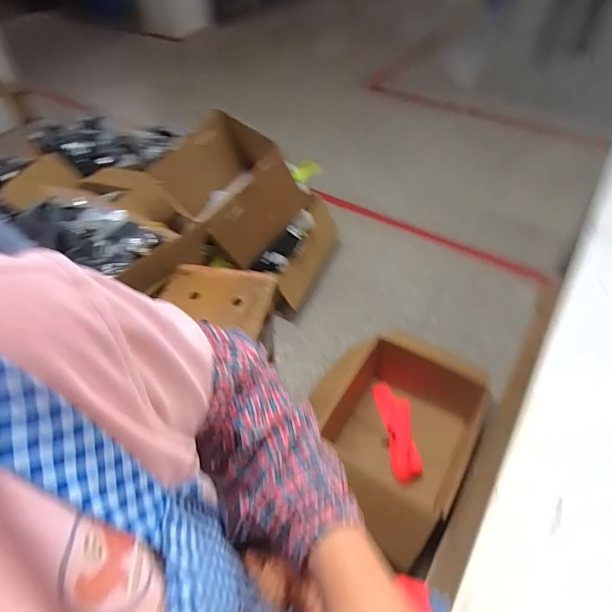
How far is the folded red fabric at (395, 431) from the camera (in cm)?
125.3
